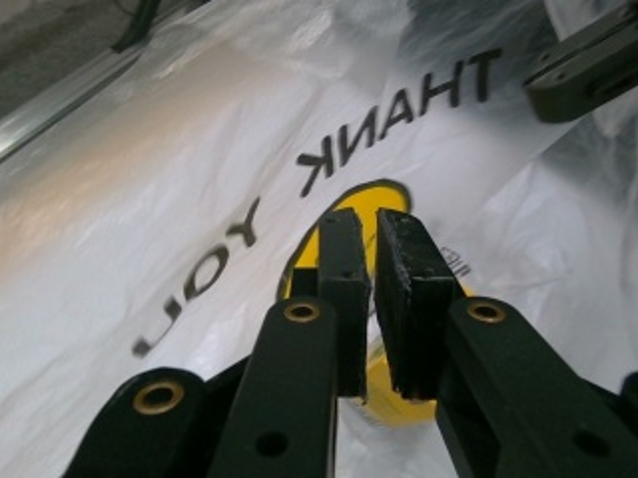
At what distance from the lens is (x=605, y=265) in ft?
1.271

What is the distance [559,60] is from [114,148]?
0.326 m

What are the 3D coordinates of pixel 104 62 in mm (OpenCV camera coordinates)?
(-619, -510, 1240)

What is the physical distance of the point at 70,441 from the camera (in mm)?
261

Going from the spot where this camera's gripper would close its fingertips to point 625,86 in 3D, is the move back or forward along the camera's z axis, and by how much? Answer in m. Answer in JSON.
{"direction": "forward", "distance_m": 0.036}

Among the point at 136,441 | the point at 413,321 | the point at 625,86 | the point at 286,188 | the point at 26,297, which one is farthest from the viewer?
the point at 286,188

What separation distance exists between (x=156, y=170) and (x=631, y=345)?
1.376 feet

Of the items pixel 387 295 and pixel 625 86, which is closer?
pixel 387 295

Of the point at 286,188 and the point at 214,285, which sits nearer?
the point at 214,285

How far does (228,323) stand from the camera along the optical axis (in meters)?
0.304

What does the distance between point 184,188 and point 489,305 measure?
12.27 inches

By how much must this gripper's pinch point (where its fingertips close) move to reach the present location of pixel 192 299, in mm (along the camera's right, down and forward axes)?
(-102, 37, 197)

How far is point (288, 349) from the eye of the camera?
0.064 metres

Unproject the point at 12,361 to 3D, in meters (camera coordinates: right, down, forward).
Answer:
(-0.196, 0.078, 0.275)

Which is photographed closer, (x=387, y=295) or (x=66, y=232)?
(x=387, y=295)

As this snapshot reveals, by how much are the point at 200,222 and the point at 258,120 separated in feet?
0.377

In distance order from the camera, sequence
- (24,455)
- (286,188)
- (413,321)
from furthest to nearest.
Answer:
(286,188) → (24,455) → (413,321)

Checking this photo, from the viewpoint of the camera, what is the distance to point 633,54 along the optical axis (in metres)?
0.142

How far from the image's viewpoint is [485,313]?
0.241ft

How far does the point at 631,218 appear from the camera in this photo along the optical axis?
417 millimetres

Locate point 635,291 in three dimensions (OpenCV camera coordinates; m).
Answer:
(0.282, 0.047, 0.381)

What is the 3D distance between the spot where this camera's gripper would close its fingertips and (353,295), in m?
0.033

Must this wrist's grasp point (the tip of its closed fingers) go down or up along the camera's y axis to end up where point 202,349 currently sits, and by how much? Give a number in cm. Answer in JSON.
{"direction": "down", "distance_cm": 6.9}

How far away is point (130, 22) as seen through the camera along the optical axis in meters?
1.292

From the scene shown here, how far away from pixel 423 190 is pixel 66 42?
1.304m

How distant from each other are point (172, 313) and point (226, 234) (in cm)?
7.2

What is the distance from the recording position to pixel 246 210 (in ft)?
1.142
